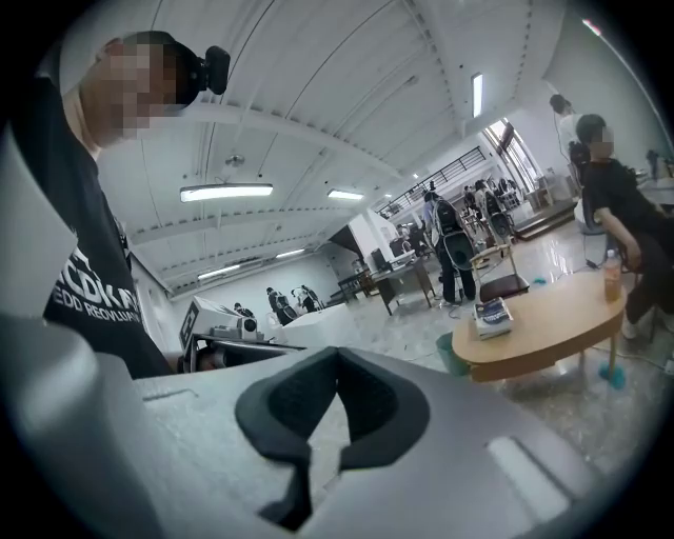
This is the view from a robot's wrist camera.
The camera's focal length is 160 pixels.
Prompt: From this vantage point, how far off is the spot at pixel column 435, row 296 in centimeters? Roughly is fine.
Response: The distance between the camera and the spot at pixel column 435, row 296 comes out to 254 cm.

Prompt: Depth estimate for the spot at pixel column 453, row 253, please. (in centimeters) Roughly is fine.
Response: From the lens, the spot at pixel column 453, row 253 is about 173 cm away.

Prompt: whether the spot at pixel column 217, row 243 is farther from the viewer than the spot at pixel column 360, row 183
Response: no

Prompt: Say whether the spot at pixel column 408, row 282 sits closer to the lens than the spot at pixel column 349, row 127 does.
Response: no

